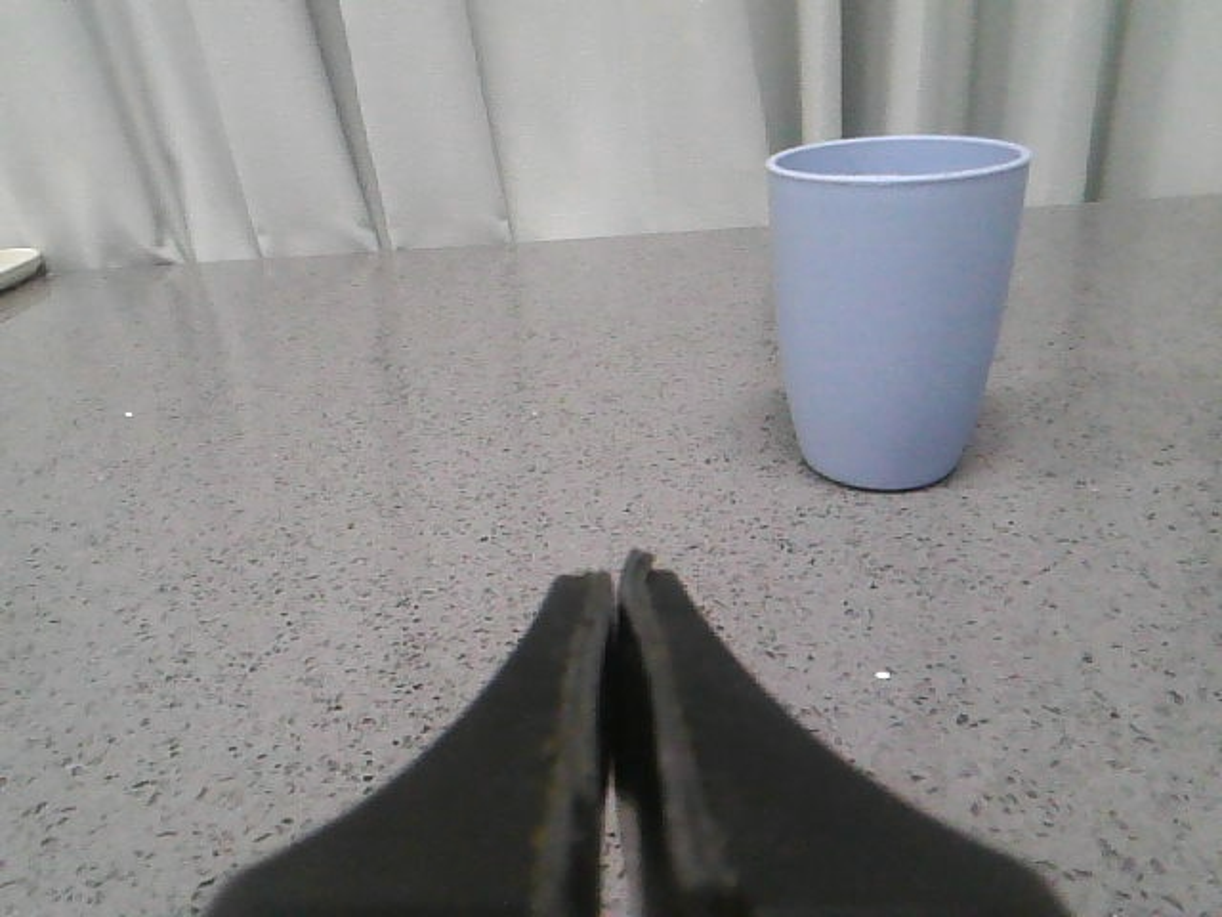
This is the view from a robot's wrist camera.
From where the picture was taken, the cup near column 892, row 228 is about 10.3 inches away.
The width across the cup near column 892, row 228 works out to 2.6 inches.
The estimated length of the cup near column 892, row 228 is 4.7 inches.
